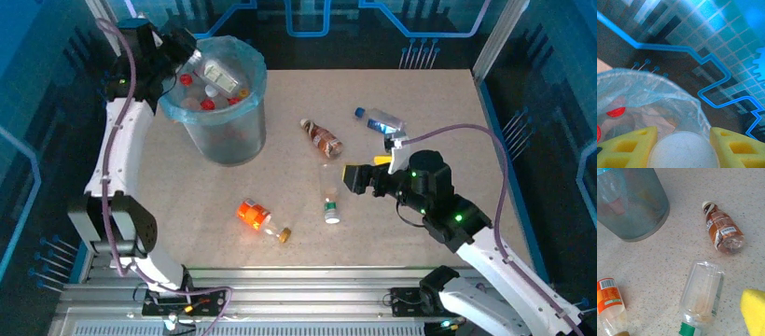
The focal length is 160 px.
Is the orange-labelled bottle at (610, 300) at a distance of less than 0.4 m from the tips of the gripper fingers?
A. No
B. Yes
B. Yes
